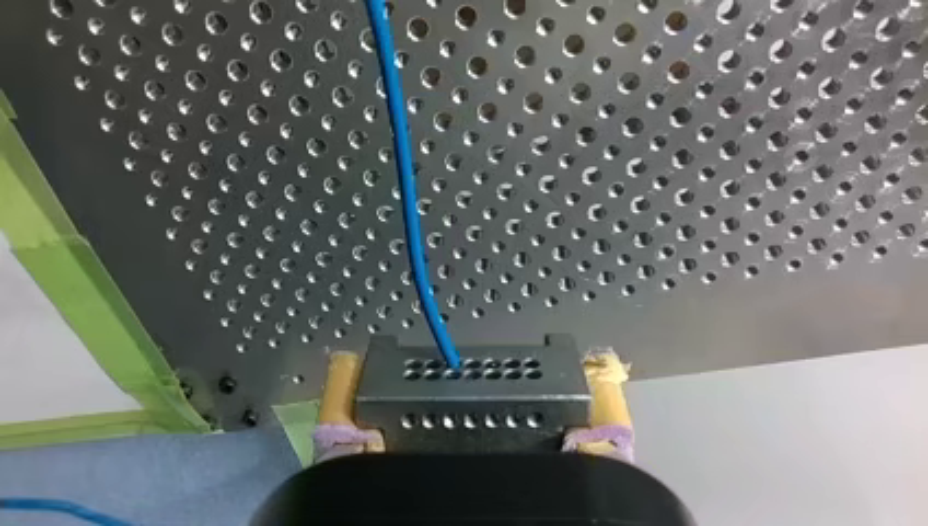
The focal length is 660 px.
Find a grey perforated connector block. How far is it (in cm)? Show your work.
Location: (493, 406)
Edge pixels: (357, 393), (587, 393)
Size in pixels = 587 − 357 = 230 px
Actual size ≈ 3.4 cm
Distance from the camera = focal length × actual size ÷ size in pixels = 660 × 3.4 ÷ 230 = 9.8 cm
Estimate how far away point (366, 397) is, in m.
0.097
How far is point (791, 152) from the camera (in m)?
0.290
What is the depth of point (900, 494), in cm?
44.0
